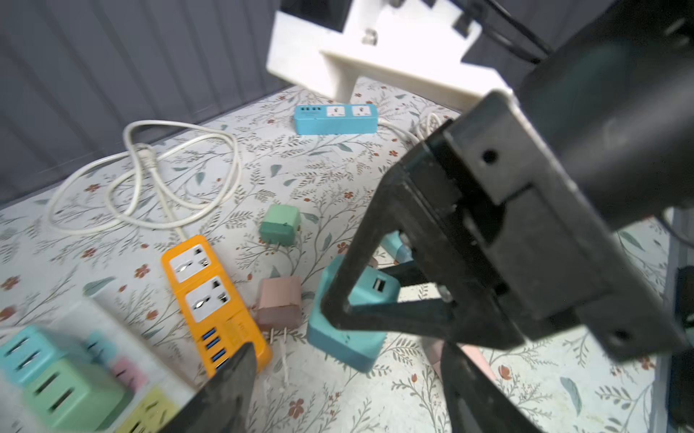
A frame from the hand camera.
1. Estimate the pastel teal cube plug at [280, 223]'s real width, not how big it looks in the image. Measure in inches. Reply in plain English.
Side to side, the width of the pastel teal cube plug at [280, 223] is about 1.8 in.
